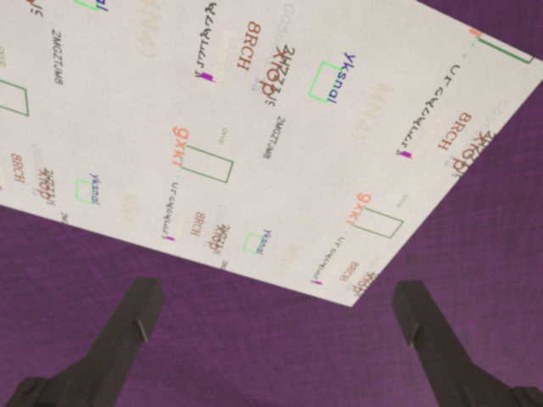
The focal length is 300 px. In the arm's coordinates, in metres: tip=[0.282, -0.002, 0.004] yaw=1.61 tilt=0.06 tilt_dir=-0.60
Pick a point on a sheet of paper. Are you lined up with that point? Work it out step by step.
Sheet of paper: at (249, 126)
Spot straight below the gripper: (281, 189)
Gap right in the image ~ -0.019 m
Gap up in the image ~ 0.044 m
Image right, in the arm's axes = (cos(yaw), sin(yaw)) = (cos(1.61), sin(1.61)) = (-0.039, 0.999)
Image up, in the arm's axes = (-sin(yaw), cos(yaw)) = (-0.999, -0.039)
Move = gap right * image right + gap up * image up = -0.019 * (-0.039, 0.999) + 0.044 * (-0.999, -0.039) = (-0.043, -0.021) m
Target = tip + move = (0.282, -0.002) + (-0.043, -0.021) = (0.239, -0.023) m
Length of the move = sqrt((-0.043)**2 + (-0.021)**2) = 0.048 m
Lined up (within 0.02 m)? 0.048 >= 0.02, so no
